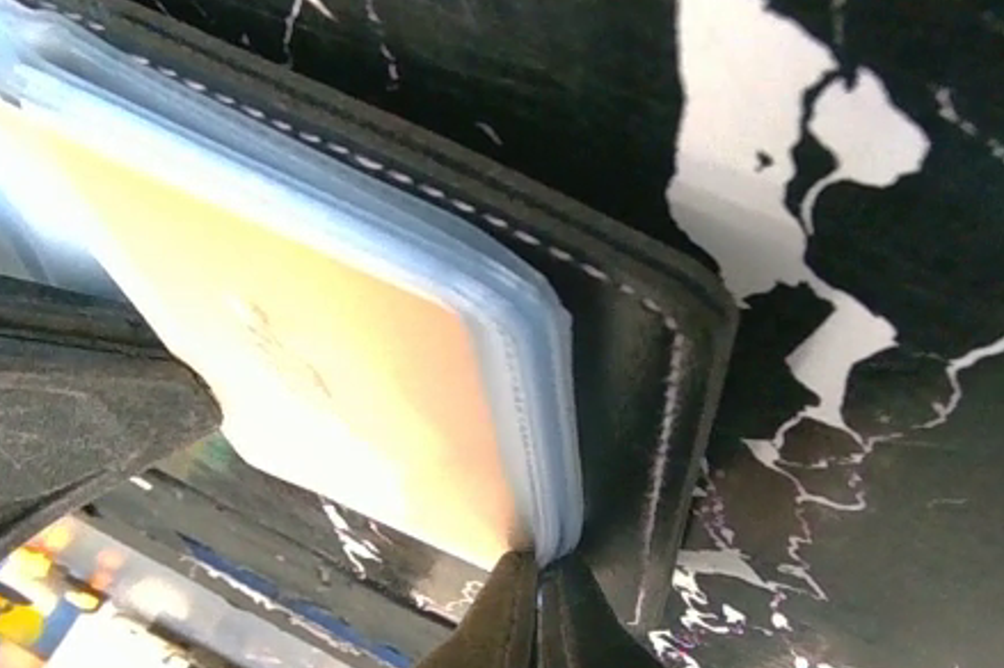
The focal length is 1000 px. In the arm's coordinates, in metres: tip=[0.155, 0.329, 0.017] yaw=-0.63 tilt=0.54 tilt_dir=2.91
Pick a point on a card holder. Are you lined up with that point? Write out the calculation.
Card holder: pixel (648, 303)
Going straight down, the gripper lands at: (558, 530)
Gap right in the image ≈ 0.012 m
Gap up in the image ≈ 0.078 m
Image right, in the arm's axes = (cos(yaw), sin(yaw)) = (cos(-0.63), sin(-0.63)) = (0.808, -0.589)
Image up, in the arm's axes = (-sin(yaw), cos(yaw)) = (0.589, 0.808)
Move = gap right * image right + gap up * image up = 0.012 * (0.808, -0.589) + 0.078 * (0.589, 0.808) = (0.056, 0.056) m
New position = tip + move = (0.155, 0.329) + (0.056, 0.056) = (0.211, 0.385) m
Distance to move = sqrt(0.056^2 + 0.056^2) = 0.079 m
Lined up (within 0.02 m)? 0.079 >= 0.02, so no
